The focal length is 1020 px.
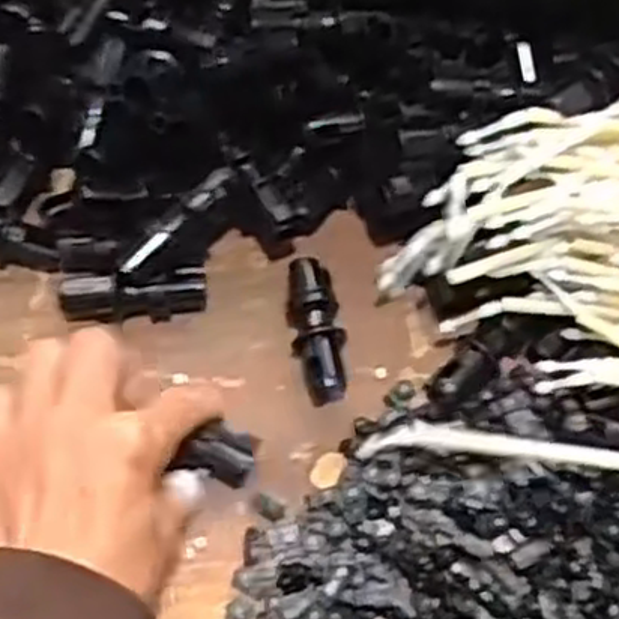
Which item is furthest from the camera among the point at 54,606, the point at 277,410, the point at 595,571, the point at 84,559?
the point at 277,410

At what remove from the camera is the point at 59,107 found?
0.49 m

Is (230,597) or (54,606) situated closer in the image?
(54,606)

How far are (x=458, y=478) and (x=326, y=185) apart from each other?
15.3 centimetres

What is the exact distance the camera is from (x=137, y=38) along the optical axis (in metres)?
0.48

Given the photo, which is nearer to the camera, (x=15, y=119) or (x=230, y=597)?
(x=230, y=597)

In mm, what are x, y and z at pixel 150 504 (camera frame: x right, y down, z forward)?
(-58, 72, 377)

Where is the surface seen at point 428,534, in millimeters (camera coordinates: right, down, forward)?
(50, 94, 426)

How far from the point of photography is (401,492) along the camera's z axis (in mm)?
432

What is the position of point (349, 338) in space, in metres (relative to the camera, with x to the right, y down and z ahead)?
(0.018, 0.014, 0.470)

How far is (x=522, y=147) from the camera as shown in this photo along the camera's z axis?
427 millimetres

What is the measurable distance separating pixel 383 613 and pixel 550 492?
86 millimetres

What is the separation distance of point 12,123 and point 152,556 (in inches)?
8.98

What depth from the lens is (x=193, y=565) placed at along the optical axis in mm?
426

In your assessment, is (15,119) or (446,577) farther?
(15,119)

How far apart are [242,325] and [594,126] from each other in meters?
0.18

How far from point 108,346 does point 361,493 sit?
0.12 metres

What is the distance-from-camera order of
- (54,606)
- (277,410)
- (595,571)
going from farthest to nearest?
(277,410)
(595,571)
(54,606)

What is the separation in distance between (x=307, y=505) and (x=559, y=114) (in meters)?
0.20

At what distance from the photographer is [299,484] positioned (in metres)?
0.44

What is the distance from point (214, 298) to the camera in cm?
48.4

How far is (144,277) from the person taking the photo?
0.46m

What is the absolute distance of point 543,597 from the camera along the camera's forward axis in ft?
1.35
